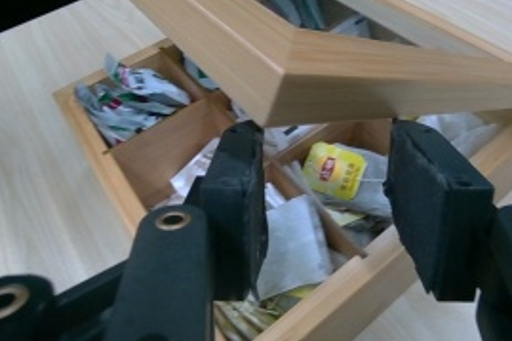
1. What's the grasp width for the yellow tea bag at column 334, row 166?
0.03 m.
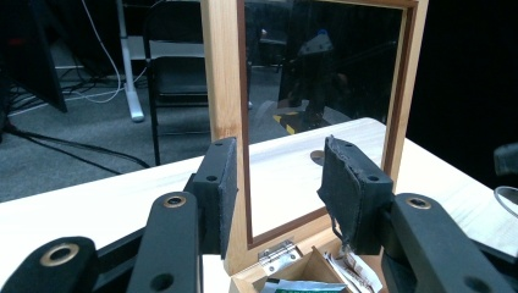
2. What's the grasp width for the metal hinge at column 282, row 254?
0.02 m.
